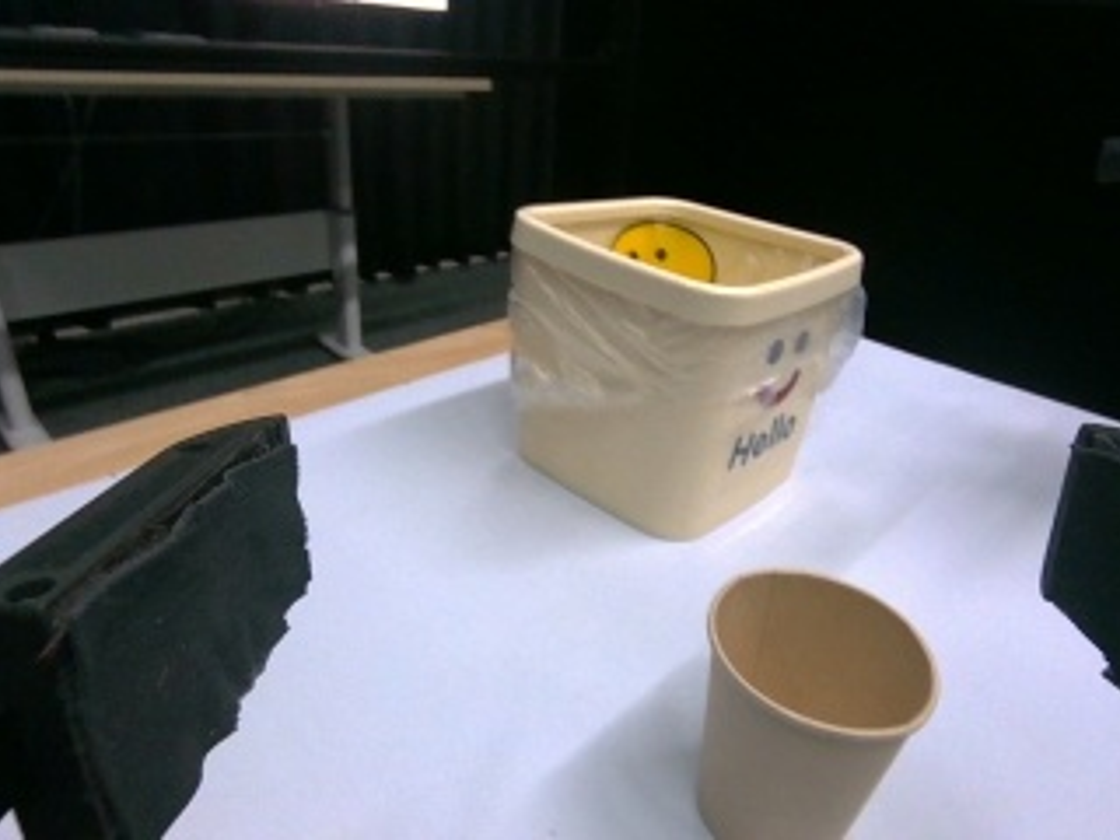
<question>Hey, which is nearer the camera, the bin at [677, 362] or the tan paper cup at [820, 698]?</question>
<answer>The tan paper cup</answer>
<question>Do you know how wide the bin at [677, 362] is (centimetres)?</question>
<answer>20.4 centimetres</answer>
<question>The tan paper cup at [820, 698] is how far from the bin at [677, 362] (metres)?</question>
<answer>0.165 metres</answer>
